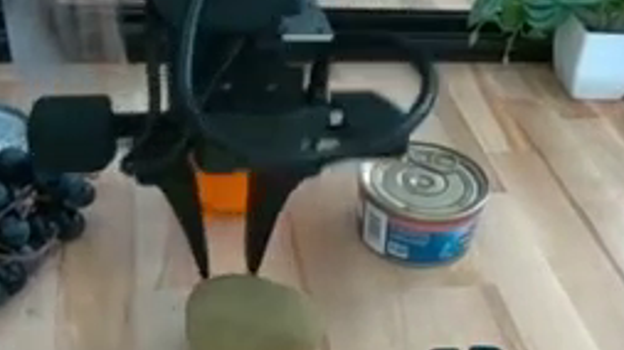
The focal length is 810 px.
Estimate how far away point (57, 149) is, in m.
0.369
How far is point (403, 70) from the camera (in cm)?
72.2
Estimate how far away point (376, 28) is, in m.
0.751
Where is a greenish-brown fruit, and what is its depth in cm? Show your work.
Pixel: (252, 321)
Opposite edges: (186, 325), (321, 325)
Size in the image = 321 - 186 = 135 px
Actual size ≈ 7.2 cm
Distance from the camera = focal length × actual size / size in the image = 810 × 7.2 / 135 = 43.2 cm
